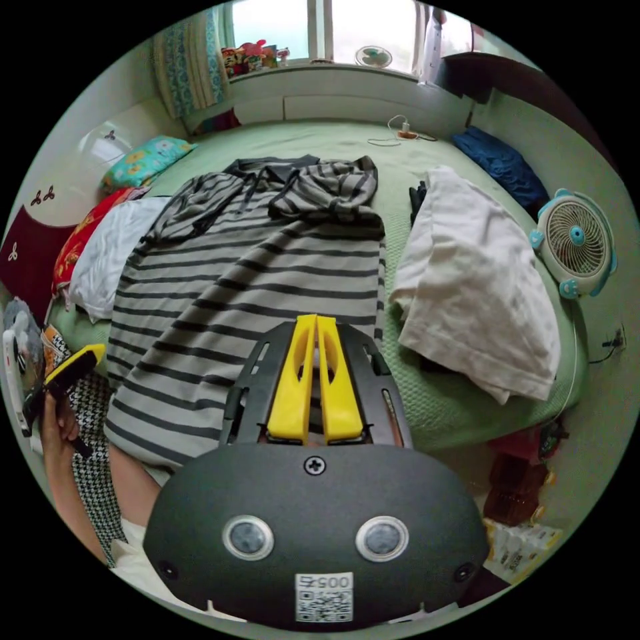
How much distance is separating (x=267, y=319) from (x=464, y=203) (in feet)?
1.168

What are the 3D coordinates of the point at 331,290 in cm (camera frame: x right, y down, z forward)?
(1.2, -5.0, 26.7)

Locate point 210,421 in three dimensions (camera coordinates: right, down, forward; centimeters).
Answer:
(-13.8, 11.9, 18.5)

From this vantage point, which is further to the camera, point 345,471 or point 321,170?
point 321,170

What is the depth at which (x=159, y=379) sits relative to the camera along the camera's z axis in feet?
0.703

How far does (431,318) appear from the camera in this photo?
198mm

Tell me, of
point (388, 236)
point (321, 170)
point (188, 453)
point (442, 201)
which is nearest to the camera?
point (188, 453)

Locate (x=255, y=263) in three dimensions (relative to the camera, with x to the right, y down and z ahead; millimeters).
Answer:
(-109, -99, 280)

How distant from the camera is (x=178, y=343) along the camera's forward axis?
23.4 cm

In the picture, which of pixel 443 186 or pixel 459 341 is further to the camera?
pixel 443 186

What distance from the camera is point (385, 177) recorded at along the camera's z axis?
16.14 inches

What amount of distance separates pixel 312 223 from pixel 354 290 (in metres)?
0.162

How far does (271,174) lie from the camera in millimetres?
381

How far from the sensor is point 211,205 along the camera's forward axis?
37.1 cm

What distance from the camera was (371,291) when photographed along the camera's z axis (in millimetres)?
257

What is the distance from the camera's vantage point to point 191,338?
243 millimetres

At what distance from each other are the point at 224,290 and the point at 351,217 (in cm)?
24.1

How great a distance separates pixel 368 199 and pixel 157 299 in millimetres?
466

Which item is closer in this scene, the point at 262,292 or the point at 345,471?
the point at 345,471

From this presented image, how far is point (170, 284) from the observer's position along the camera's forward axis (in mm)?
296

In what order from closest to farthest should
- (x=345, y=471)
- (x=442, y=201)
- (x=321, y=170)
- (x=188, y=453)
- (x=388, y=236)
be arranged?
(x=345, y=471)
(x=188, y=453)
(x=442, y=201)
(x=388, y=236)
(x=321, y=170)

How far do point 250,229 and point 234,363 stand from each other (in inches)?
10.37

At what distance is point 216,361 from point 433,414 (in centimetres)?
30.8
